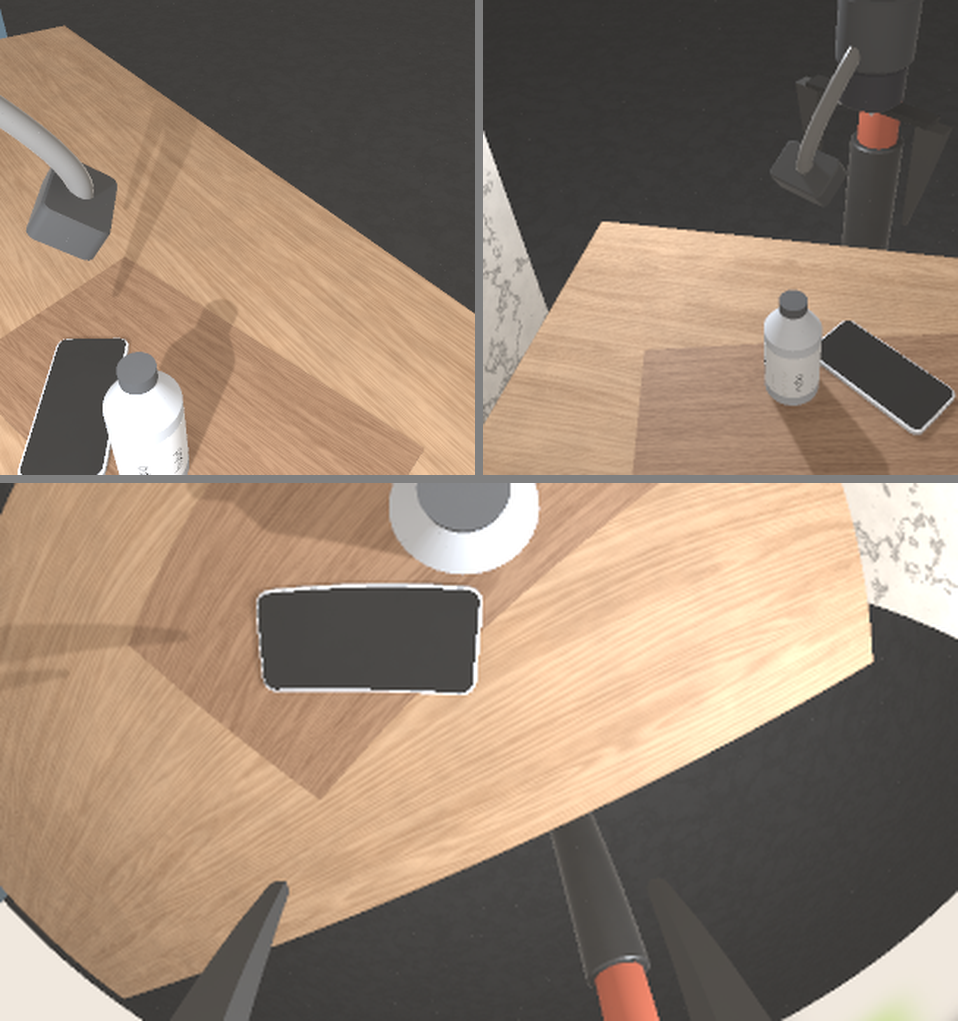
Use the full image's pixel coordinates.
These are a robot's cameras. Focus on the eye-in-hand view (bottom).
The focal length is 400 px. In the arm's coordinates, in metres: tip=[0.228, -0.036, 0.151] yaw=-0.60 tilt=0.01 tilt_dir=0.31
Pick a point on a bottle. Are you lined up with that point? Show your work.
Bottle: pixel (464, 504)
Spot straight below the gripper: (466, 679)
Gap right in the picture ~ 0.000 m
Gap up in the picture ~ 0.102 m
Picture right, in the arm's axes = (cos(yaw), sin(yaw)) = (cos(-0.60), sin(-0.60)) = (0.825, -0.565)
Picture up, in the arm's axes = (-sin(yaw), cos(yaw)) = (0.565, 0.825)
Move = gap right * picture right + gap up * picture up = 0.000 * (0.825, -0.565) + 0.102 * (0.565, 0.825) = (0.058, 0.084) m
Target = tip + move = (0.228, -0.036) + (0.058, 0.084) = (0.286, 0.048) m
Length of the move = sqrt(0.058**2 + 0.084**2) = 0.102 m
Lined up (within 0.02 m)? 0.102 >= 0.02, so no
